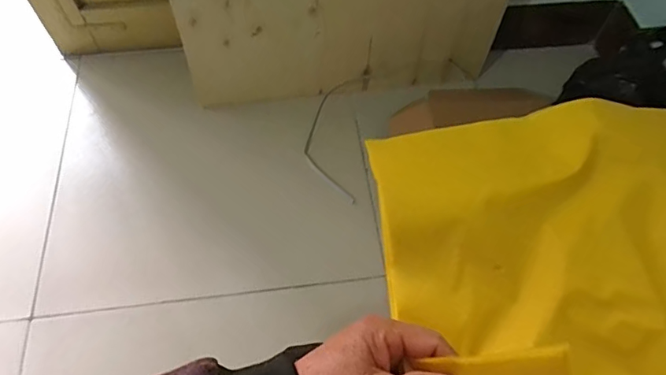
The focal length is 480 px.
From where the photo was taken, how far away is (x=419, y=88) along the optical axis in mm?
1069

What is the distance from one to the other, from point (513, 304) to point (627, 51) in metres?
0.79

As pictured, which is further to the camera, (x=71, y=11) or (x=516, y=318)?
(x=71, y=11)

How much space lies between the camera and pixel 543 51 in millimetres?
1118

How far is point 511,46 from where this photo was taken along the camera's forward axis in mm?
1115

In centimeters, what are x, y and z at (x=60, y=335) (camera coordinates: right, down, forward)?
(-43.5, 23.5, 76.7)

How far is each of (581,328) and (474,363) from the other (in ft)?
0.29

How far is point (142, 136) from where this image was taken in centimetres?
95.0

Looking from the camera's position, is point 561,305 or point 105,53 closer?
point 561,305

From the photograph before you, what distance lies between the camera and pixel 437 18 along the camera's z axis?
0.89m

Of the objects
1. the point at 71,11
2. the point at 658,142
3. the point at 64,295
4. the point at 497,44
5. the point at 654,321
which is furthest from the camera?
the point at 497,44

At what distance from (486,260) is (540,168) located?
3.78 inches

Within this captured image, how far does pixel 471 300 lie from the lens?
335mm

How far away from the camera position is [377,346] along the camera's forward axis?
0.30 m

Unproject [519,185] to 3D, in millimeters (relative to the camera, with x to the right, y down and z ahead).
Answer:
(146, -2, 375)

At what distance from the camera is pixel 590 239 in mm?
351

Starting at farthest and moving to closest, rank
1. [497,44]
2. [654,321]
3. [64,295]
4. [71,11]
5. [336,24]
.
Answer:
[497,44], [71,11], [336,24], [64,295], [654,321]

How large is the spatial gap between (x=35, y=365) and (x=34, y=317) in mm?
78

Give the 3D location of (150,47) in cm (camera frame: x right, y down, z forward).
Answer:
(-42.3, -32.5, 111.8)

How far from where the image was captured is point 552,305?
0.33 m

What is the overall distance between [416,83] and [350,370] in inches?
34.00

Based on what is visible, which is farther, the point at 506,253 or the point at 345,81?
the point at 345,81

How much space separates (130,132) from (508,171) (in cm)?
78.1
